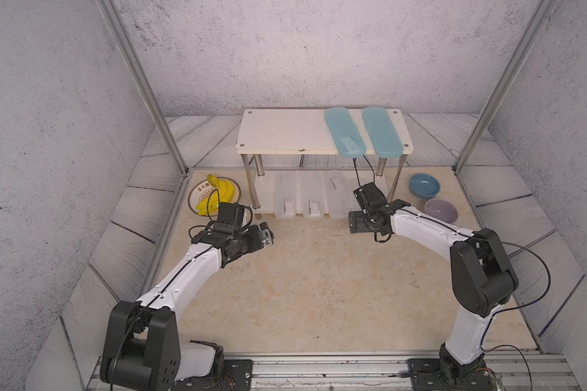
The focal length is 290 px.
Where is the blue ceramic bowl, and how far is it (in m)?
(423, 185), 1.148 m
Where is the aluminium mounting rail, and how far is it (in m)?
(388, 380), 0.744 m
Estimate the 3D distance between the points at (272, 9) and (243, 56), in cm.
16.9
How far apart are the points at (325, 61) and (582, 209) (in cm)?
80.2
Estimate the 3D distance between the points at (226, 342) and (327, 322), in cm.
28.7
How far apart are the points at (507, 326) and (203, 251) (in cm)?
86.0
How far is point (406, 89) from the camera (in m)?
1.006
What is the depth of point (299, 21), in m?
0.849
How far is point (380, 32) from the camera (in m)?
0.870
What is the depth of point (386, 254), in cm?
97.7
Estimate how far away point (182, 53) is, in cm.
91.2
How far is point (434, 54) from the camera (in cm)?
91.8
